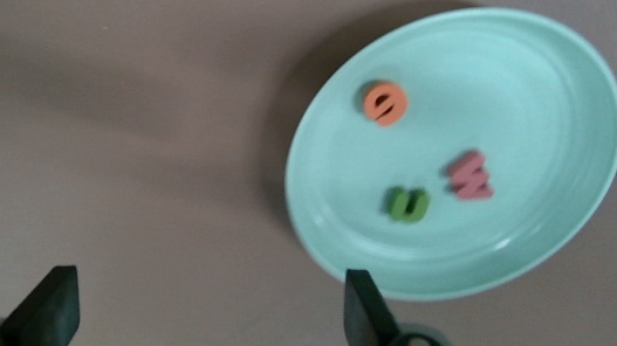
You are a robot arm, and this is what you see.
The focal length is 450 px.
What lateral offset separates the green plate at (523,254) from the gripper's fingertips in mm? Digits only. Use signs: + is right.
198
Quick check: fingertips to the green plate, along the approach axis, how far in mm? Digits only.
129
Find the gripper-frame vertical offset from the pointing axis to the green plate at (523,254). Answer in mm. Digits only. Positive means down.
50
